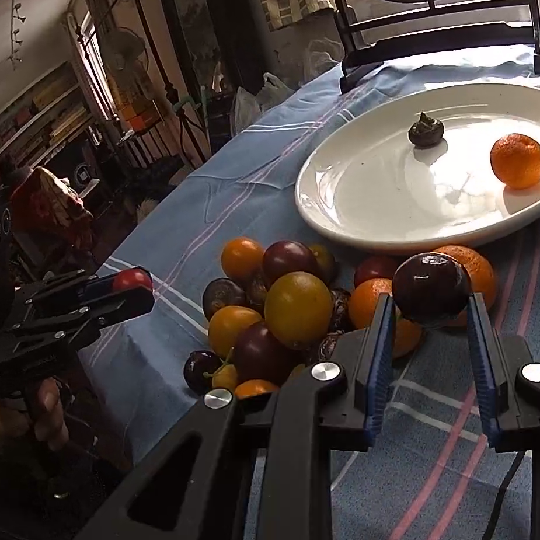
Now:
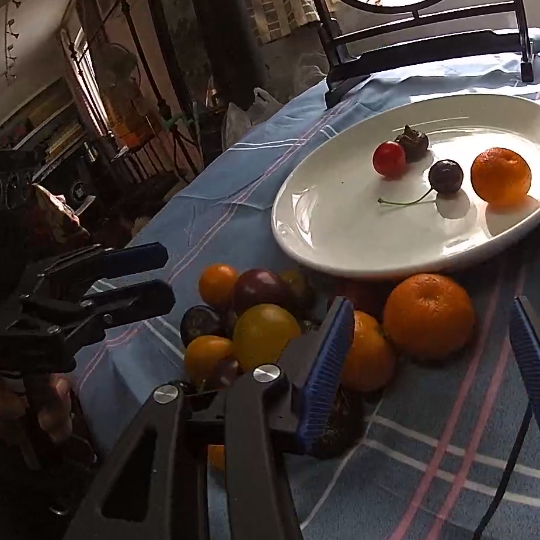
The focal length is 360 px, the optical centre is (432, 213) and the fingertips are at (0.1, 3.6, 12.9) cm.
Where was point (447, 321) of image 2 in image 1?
[471, 288]
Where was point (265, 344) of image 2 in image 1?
[298, 310]
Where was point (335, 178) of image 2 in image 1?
[355, 158]
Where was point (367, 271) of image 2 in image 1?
[393, 243]
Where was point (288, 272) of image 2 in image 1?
[313, 245]
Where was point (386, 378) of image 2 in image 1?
[412, 344]
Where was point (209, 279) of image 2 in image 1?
[233, 252]
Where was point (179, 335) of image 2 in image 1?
[200, 308]
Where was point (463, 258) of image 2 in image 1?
[484, 233]
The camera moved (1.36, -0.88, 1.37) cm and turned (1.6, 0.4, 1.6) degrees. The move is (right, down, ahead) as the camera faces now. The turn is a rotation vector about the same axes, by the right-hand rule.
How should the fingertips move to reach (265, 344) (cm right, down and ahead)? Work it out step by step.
Same point in image 1: (298, 310)
Lens distortion: too large to triangulate
Depth by eye ≈ 15.1 cm
Right of the camera ≈ -8.0 cm
Down from the camera ≈ 6.2 cm
From the fingertips = (right, down, depth) - fingertips = (-8.0, 6.2, 15.1) - (0.1, 3.6, 12.9) = (-8.1, 2.6, 2.2) cm
Between the fingers? no
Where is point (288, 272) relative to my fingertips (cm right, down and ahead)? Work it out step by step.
Same point in image 1: (313, 245)
Lens distortion: too large to triangulate
Depth by eye ≈ 23.1 cm
Right of the camera ≈ -9.9 cm
Down from the camera ≈ 4.0 cm
From the fingertips = (right, down, depth) - fingertips = (-9.9, 4.0, 23.1) - (0.1, 3.6, 12.9) = (-10.0, 0.4, 10.2) cm
Between the fingers? no
